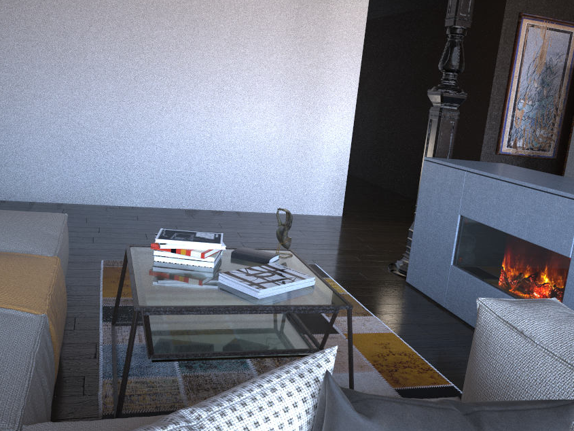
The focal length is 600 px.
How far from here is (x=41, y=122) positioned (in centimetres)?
509

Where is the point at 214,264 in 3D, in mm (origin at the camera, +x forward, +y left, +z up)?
(2488, 295, -202)

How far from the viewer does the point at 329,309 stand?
7.10 ft

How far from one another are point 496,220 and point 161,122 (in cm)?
328

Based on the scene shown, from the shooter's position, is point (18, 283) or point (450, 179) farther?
point (450, 179)

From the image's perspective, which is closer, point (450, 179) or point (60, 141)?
point (450, 179)

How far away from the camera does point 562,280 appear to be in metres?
2.63

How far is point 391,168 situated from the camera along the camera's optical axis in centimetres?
833

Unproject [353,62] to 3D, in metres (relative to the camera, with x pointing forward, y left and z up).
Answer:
(5.74, -0.64, 1.46)

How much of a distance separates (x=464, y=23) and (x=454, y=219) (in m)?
1.36

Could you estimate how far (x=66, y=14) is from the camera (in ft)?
16.3

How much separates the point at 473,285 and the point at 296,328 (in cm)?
124

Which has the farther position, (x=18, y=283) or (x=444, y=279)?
(x=444, y=279)

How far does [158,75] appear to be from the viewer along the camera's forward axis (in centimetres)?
527

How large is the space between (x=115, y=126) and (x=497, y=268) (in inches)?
139

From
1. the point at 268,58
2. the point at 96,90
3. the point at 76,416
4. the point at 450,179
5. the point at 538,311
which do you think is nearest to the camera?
the point at 538,311

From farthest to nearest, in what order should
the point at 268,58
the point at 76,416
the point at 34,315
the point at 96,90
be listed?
the point at 268,58
the point at 96,90
the point at 76,416
the point at 34,315

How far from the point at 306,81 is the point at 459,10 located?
204 centimetres

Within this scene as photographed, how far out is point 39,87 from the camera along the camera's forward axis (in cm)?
503

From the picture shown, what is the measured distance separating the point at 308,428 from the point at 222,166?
487 centimetres

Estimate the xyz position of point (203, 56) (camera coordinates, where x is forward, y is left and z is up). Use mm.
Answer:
(5341, 736, 1400)

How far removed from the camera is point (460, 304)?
11.0ft

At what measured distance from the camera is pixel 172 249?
95.9 inches
